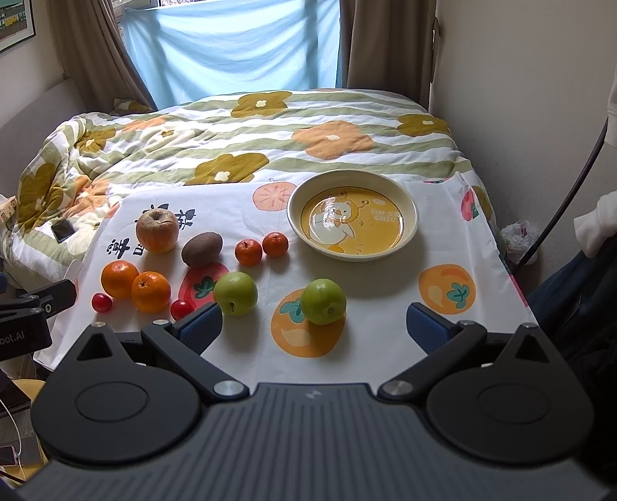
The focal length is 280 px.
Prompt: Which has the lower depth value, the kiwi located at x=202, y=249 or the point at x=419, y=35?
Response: the kiwi located at x=202, y=249

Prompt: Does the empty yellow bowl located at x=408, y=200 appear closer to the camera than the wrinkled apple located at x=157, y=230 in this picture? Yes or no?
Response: no

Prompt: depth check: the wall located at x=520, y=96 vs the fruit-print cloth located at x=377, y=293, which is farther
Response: the wall

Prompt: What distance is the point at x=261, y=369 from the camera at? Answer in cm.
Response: 30.3 cm

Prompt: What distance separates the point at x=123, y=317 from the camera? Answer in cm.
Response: 34.2 cm

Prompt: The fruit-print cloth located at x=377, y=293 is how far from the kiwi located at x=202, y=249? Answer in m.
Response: 0.251 m

